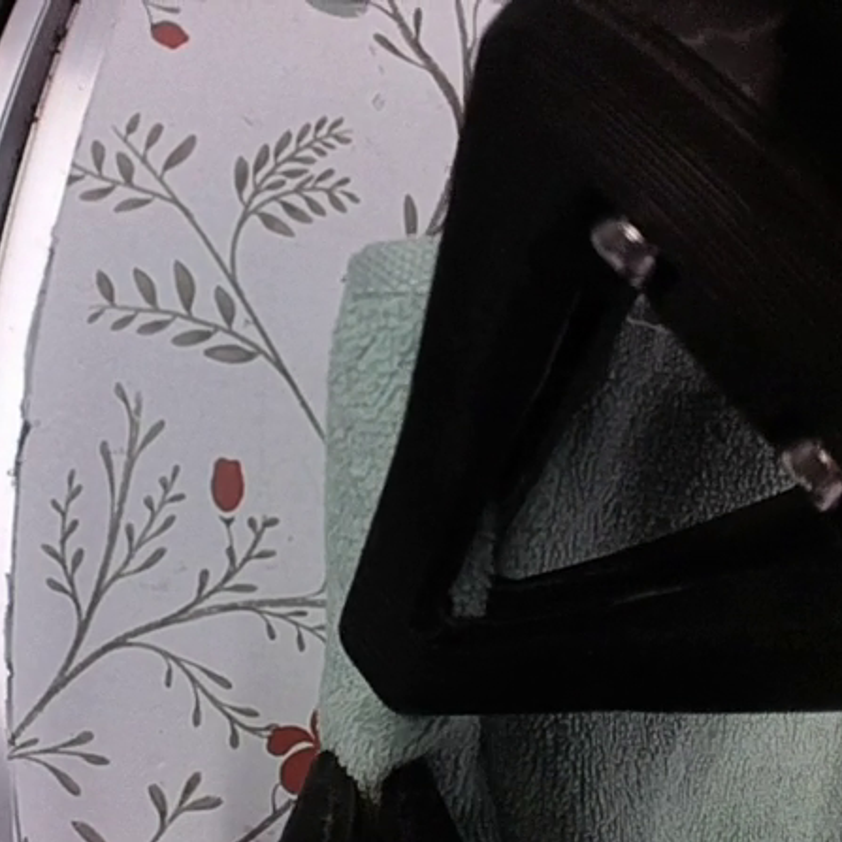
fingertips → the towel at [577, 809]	4.1 centimetres
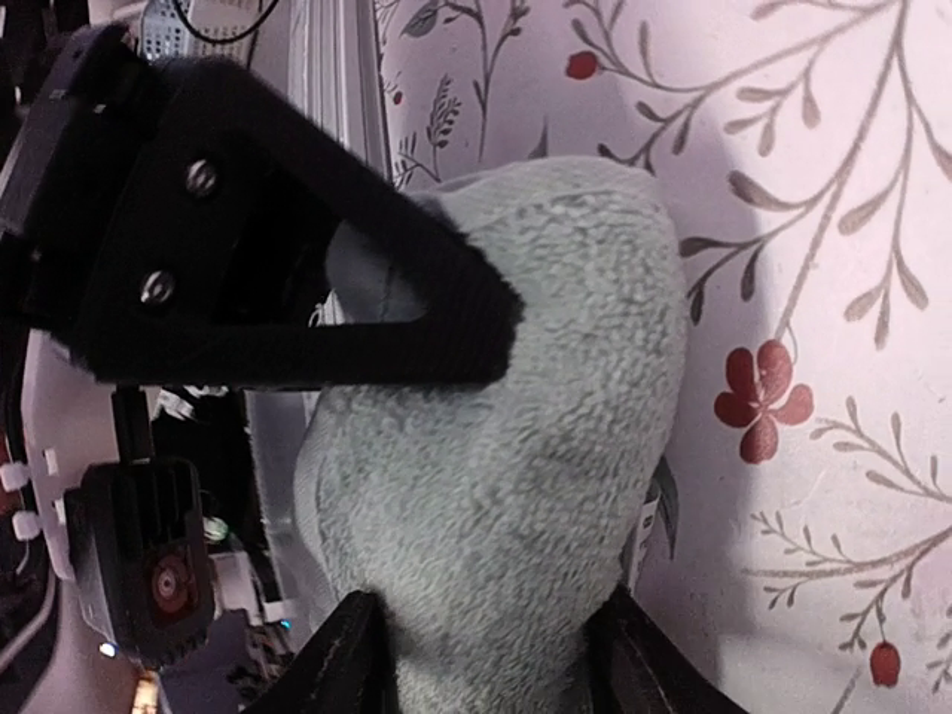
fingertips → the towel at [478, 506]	3.4 centimetres
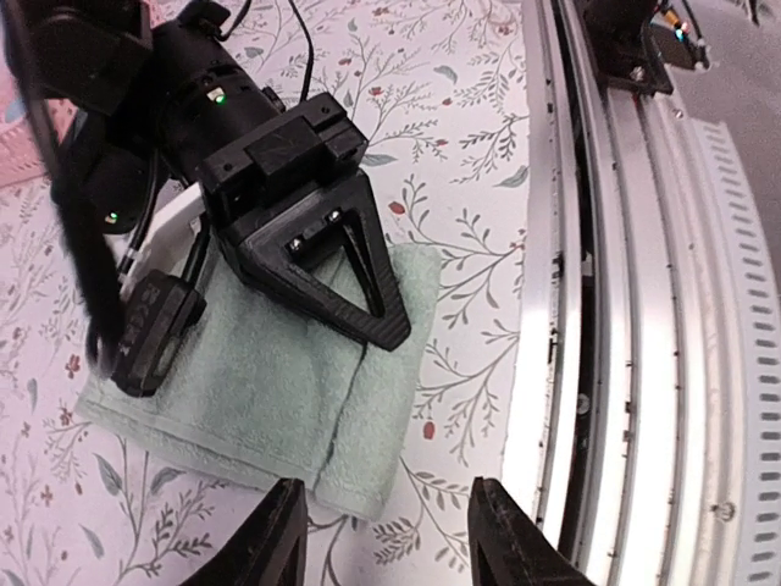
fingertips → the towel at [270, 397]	10.9 centimetres
